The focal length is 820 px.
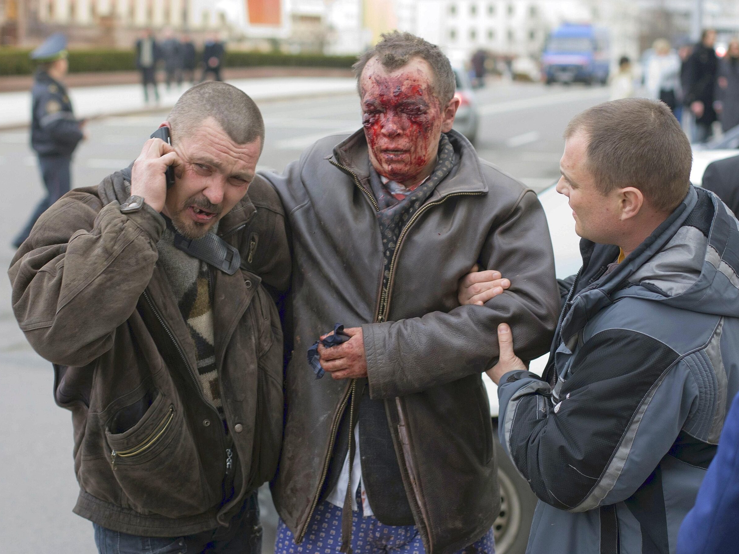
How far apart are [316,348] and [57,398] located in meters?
0.69

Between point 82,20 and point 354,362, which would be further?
point 82,20

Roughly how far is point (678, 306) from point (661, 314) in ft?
0.13

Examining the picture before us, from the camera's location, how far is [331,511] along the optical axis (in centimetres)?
235

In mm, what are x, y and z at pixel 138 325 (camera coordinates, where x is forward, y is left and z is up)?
(2020, 568, -120)

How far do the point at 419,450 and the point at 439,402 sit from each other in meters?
0.14

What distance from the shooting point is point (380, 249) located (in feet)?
7.41

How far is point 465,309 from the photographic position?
7.12 feet

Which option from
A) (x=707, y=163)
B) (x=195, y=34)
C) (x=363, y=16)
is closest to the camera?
(x=707, y=163)

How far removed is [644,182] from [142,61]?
23.7 m

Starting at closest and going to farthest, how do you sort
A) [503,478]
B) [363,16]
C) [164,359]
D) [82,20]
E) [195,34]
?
[164,359], [503,478], [82,20], [195,34], [363,16]

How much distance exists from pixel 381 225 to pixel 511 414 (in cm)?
64

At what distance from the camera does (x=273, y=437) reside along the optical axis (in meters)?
2.34

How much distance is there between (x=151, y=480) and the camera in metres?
2.07

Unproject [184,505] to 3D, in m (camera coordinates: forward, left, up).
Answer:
(2.17, 0.49, -0.60)

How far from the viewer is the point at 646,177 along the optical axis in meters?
1.83

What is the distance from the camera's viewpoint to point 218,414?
2192 millimetres

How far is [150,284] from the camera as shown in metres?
2.02

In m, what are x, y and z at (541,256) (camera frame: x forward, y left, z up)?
(2.21, -0.46, 0.06)

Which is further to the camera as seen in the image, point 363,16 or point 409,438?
point 363,16

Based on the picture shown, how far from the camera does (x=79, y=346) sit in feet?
6.00

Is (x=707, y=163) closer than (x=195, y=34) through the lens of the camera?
Yes

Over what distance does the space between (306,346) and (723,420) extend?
1104mm
